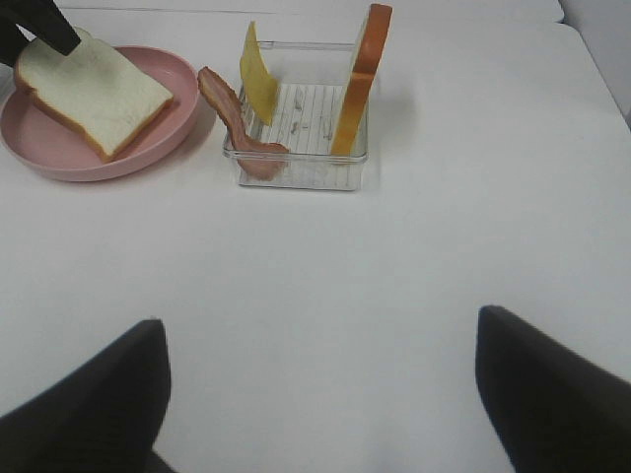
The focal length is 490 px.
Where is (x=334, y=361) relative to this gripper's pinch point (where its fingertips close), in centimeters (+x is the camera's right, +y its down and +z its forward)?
(1.4, 7.5, 24.6)

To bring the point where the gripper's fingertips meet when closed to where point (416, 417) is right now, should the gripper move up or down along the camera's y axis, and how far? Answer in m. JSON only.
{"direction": "down", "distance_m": 0.105}

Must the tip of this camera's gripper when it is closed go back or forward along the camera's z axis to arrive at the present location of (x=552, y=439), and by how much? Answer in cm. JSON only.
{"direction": "back", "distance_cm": 3.2}

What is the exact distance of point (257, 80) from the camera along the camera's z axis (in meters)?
0.531

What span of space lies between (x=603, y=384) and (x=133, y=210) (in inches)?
17.40

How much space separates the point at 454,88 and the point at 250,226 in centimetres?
30.2

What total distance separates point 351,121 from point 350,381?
23.0 centimetres

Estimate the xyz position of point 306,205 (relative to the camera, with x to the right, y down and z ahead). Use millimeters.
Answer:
(-9, -12, 466)

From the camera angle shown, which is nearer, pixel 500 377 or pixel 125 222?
pixel 500 377

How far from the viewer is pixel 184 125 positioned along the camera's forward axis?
1.651 feet

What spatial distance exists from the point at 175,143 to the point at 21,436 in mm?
454

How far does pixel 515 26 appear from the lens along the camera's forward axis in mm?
664

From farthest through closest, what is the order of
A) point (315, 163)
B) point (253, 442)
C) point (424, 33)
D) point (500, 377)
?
point (424, 33)
point (315, 163)
point (253, 442)
point (500, 377)

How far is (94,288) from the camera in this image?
411 mm

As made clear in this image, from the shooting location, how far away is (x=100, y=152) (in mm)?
492

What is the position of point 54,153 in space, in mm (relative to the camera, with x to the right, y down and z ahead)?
(-266, -66, 508)

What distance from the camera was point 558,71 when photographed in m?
0.597

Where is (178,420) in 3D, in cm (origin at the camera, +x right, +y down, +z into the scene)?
(-9.4, 13.9, 34.1)

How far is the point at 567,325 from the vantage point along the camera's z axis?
38.3 cm

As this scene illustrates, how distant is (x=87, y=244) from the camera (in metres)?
0.439

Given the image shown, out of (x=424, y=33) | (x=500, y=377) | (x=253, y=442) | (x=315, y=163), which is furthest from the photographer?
(x=424, y=33)

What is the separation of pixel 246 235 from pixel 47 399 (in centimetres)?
36.3

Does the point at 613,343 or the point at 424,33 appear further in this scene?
the point at 424,33

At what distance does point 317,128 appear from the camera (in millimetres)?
537

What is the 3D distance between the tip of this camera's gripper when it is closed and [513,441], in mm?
47

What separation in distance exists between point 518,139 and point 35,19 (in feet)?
1.547

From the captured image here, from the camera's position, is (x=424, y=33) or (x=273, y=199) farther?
(x=424, y=33)
